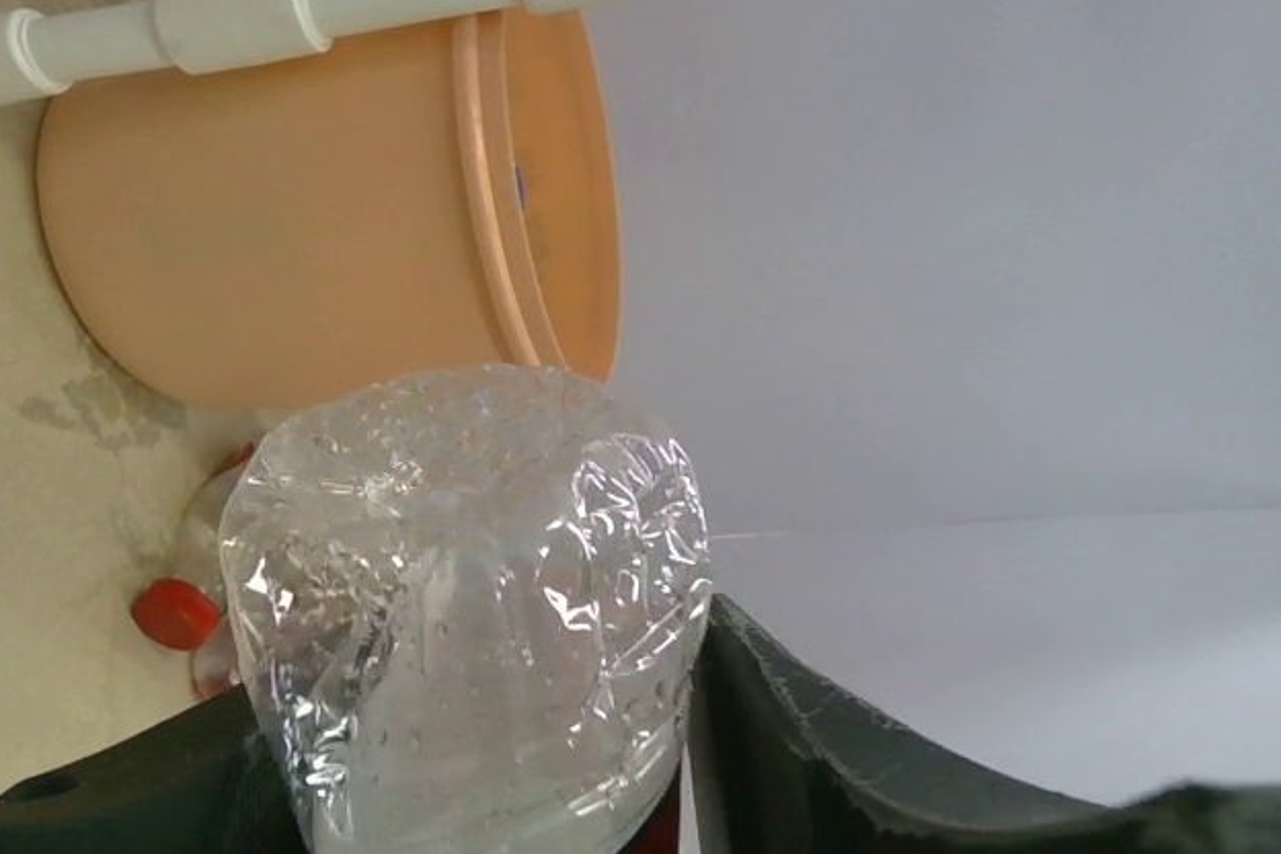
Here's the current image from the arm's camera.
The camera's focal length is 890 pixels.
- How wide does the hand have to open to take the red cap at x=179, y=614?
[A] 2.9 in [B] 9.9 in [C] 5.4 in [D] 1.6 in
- D
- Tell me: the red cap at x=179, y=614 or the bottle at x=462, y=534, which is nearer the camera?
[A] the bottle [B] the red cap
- A
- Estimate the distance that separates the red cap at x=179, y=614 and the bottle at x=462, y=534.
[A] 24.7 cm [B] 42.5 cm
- B
